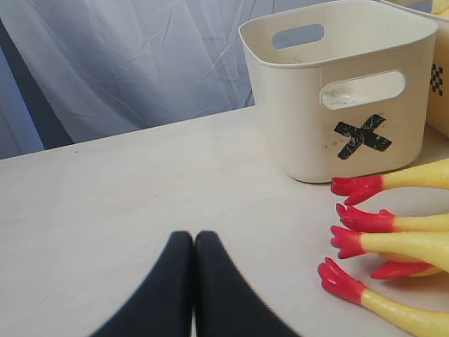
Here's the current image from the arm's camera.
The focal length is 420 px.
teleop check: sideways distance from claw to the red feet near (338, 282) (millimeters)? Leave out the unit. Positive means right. +109
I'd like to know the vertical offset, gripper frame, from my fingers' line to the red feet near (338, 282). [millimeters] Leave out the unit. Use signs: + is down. +136
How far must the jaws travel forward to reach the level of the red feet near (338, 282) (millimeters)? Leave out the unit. 165
